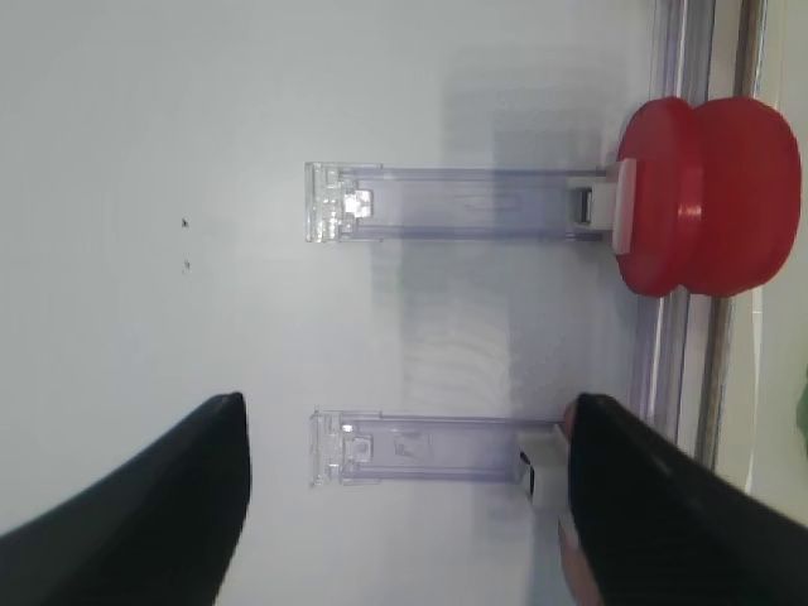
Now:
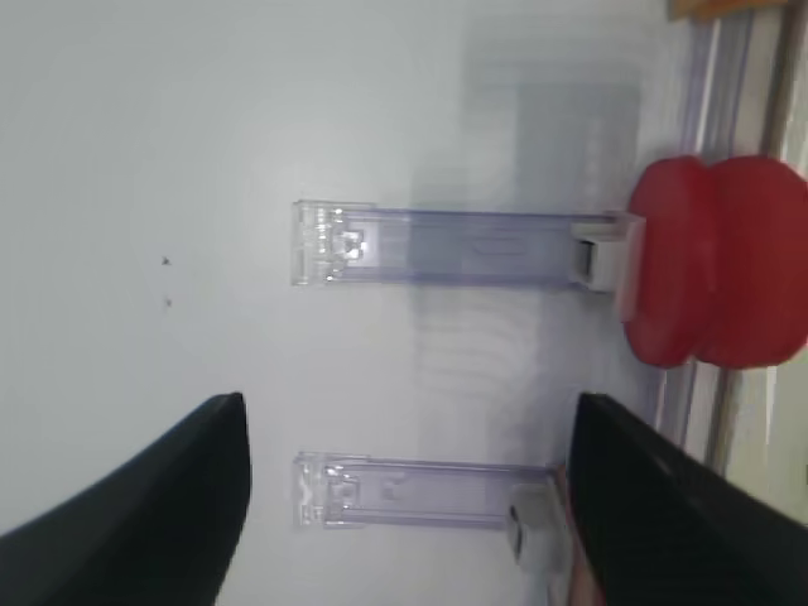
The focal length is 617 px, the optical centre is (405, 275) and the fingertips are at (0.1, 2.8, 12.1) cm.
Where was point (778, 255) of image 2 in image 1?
[760, 180]
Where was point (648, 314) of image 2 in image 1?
[641, 248]
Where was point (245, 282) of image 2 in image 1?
[261, 241]
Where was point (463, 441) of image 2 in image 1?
[469, 392]
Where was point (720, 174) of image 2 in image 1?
[704, 114]
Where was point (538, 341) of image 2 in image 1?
[537, 293]
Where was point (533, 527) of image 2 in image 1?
[544, 466]
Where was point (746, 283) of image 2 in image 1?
[732, 209]
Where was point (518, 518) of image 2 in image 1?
[529, 461]
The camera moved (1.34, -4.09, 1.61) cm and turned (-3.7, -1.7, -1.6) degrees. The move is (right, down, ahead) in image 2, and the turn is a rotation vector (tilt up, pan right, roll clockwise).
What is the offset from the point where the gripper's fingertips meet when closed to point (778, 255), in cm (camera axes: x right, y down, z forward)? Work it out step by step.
Match in image 1: (760, 180)
Lens distortion: small
With the camera's turn undone = (760, 180) rotated by (3.7, 1.7, 1.6) degrees = (792, 147)
Disparity in y = 147 - 255 = -108 px
Pixels from centre = 147 - 275 = -128 px
Depth = (focal length * move down - pixels from centre * move ahead) / disparity = (617 * (-4.09) - (-128) * 1.61) / (-108) = (-2523.53 - (-206.08)) / (-108) = -2317.45 / (-108) = 21.5 cm
Right of the camera = (x - centre x) * depth / focal length = (778 - 405) * 21.5 / 617 = 13.0 cm
Down from the camera = (y - centre y) * depth / focal length = (255 - 275) * 21.5 / 617 = -0.7 cm
Offset = (right, down, depth) - fingertips = (13.0, -0.7, 21.5) - (0.1, 2.8, 12.1) = (12.9, -3.5, 9.4) cm
Would closing now pinch that exact spot? no
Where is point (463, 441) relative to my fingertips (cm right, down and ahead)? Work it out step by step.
Match in image 1: (469, 392)
Lens distortion: small
With the camera's turn undone = (469, 392) rotated by (3.7, 1.7, 1.6) degrees = (484, 353)
Disparity in y = 353 - 441 = -88 px
Pixels from centre = 353 - 275 = 78 px
Depth = (focal length * move down - pixels from centre * move ahead) / disparity = (617 * (-4.09) - 78 * 1.61) / (-88) = (-2523.53 - 125.58) / (-88) = -2649.11 / (-88) = 30.1 cm
Right of the camera = (x - centre x) * depth / focal length = (463 - 405) * 30.1 / 617 = 2.8 cm
Down from the camera = (y - centre y) * depth / focal length = (441 - 275) * 30.1 / 617 = 8.1 cm
Offset = (right, down, depth) - fingertips = (2.8, 8.1, 30.1) - (0.1, 2.8, 12.1) = (2.7, 5.3, 18.0) cm
Would closing now pinch that exact spot? no
